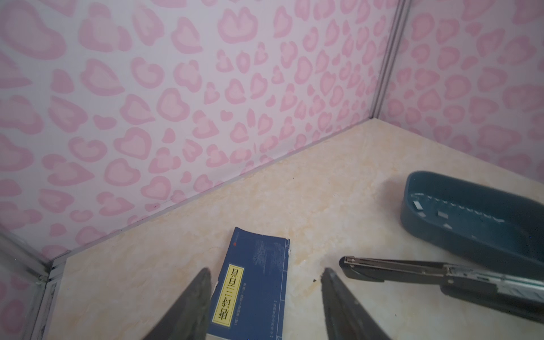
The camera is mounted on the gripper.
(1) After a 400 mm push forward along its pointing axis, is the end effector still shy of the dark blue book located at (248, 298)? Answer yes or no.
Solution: no
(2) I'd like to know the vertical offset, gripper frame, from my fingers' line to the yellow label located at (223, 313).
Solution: 260 mm down
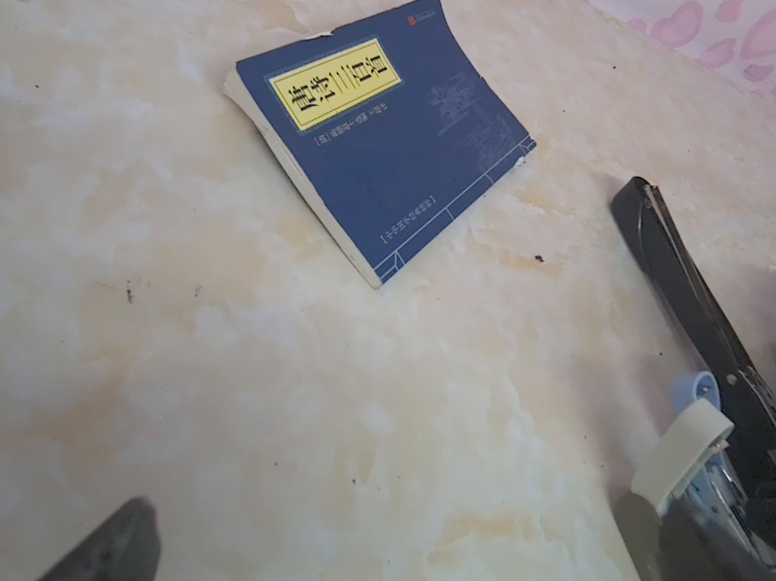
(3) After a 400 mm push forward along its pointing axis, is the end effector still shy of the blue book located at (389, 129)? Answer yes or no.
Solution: no
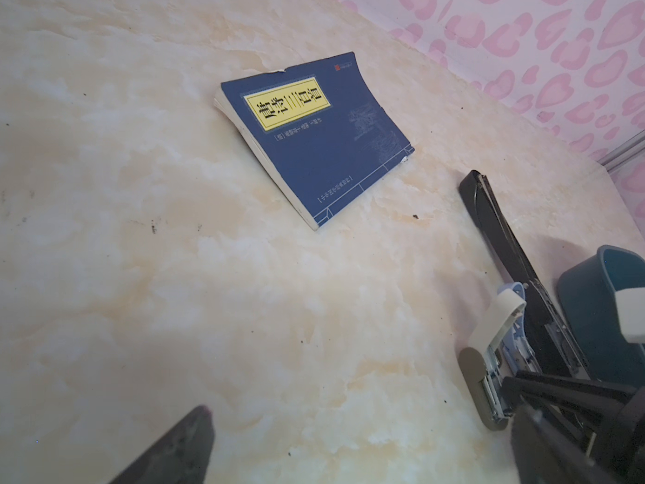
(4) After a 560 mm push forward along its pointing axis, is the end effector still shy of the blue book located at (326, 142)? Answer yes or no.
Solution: no
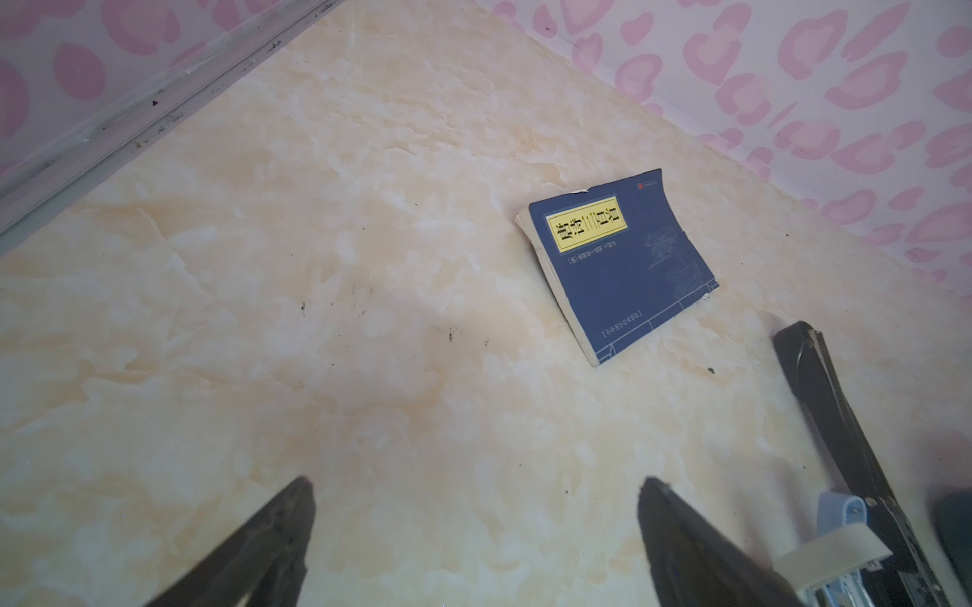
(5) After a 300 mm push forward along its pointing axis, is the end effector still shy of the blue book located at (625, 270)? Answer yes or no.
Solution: no
